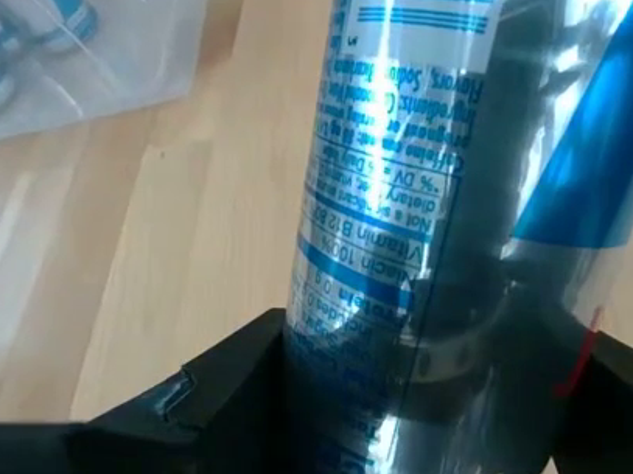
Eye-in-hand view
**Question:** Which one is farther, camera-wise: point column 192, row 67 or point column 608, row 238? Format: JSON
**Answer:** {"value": "point column 192, row 67"}

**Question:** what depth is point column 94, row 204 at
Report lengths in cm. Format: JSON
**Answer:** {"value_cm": 30.0}

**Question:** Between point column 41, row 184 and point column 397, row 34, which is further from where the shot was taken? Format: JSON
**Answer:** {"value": "point column 41, row 184"}

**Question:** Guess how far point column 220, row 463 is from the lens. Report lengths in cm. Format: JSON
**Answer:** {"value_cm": 6.5}

